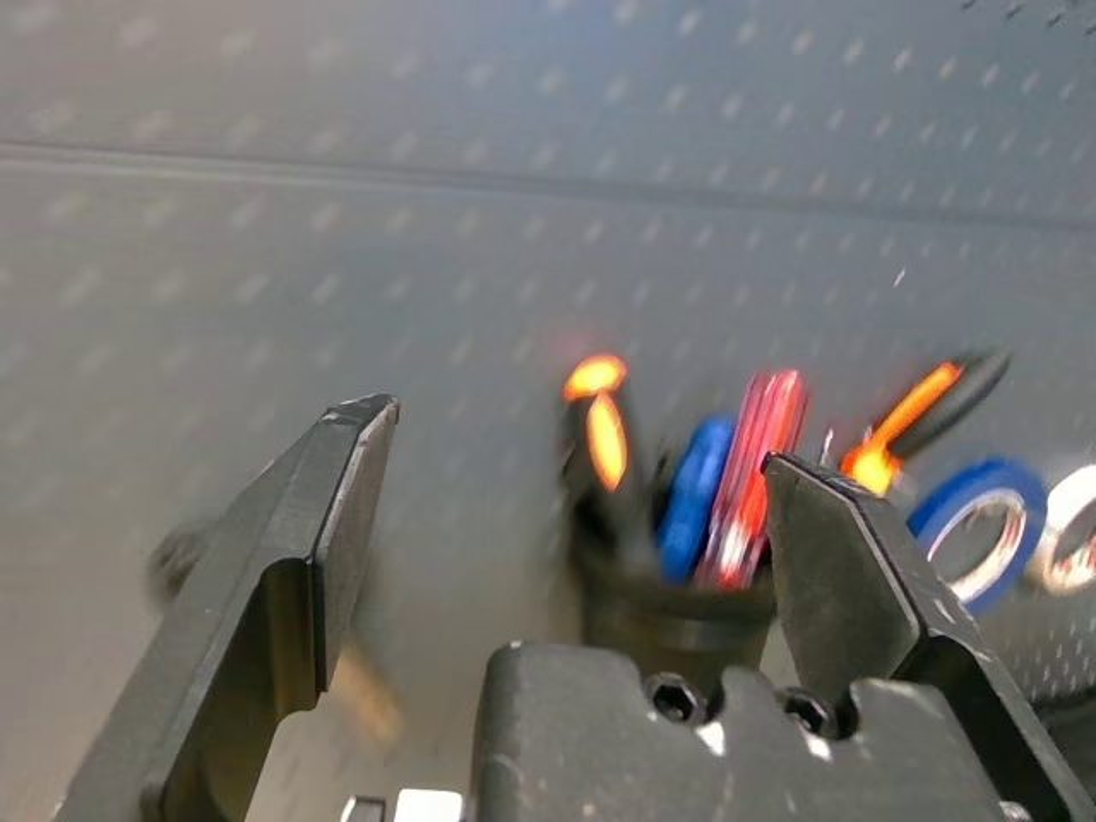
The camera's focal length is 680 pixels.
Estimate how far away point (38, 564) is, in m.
0.24
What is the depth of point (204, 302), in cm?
22.1
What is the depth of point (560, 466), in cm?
28.8
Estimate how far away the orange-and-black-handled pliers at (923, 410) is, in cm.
32.1
